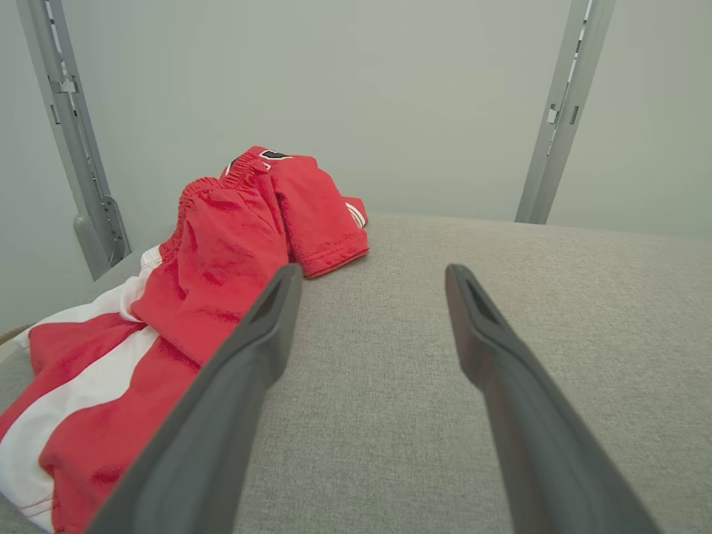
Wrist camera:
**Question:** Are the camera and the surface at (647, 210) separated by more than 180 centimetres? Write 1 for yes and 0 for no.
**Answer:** 0

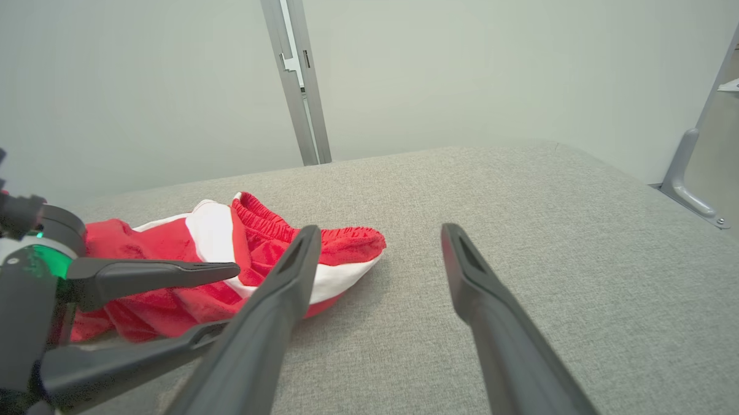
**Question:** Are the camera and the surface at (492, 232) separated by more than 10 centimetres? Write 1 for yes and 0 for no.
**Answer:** 1

